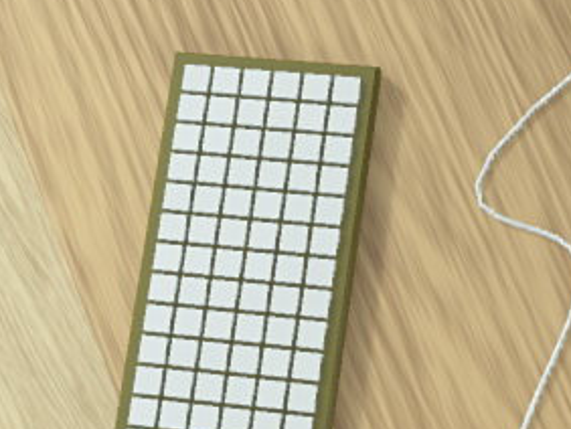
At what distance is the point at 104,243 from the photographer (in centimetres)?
116.3

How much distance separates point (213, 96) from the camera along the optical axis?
1.157 meters

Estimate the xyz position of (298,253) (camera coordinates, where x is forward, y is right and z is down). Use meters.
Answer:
(1.119, 0.008, 0.024)

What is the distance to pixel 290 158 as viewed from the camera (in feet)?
3.726

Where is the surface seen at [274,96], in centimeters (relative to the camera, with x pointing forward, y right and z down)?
(114.5, -0.7, -7.2)

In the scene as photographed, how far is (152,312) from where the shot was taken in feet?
3.696

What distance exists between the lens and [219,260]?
3.694ft

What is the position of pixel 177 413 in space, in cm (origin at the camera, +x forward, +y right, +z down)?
(110.7, -6.4, 11.8)

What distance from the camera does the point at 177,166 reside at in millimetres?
1147

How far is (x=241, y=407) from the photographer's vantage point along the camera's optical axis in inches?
43.42

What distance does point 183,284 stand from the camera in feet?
3.697

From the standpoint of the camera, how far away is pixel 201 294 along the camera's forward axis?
44.20 inches
